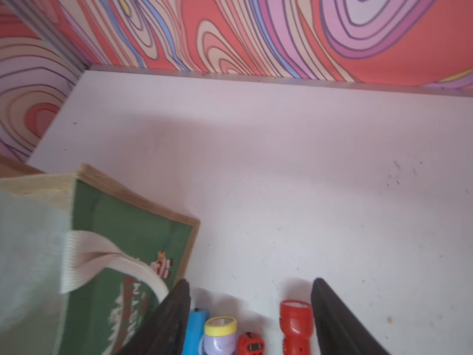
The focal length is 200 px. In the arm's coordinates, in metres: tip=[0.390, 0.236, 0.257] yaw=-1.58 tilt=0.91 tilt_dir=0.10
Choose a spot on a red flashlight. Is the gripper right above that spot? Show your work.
Red flashlight: at (296, 322)
Where the gripper would land: (272, 282)
Gap right in the image: about 0.031 m
Gap up in the image: about -0.044 m
Image right, in the arm's axes = (cos(yaw), sin(yaw)) = (cos(-1.58), sin(-1.58)) = (-0.009, -1.000)
Image up, in the arm's axes = (-sin(yaw), cos(yaw)) = (1.000, -0.009)
Move = gap right * image right + gap up * image up = 0.031 * (-0.009, -1.000) + (-0.044) * (1.000, -0.009) = (-0.044, -0.031) m
Goal = tip + move = (0.390, 0.236) + (-0.044, -0.031) = (0.346, 0.205) m
Length of the move = sqrt((-0.044)^2 + (-0.031)^2) = 0.054 m
Lined up (within 0.02 m)? 0.054 >= 0.02, so no
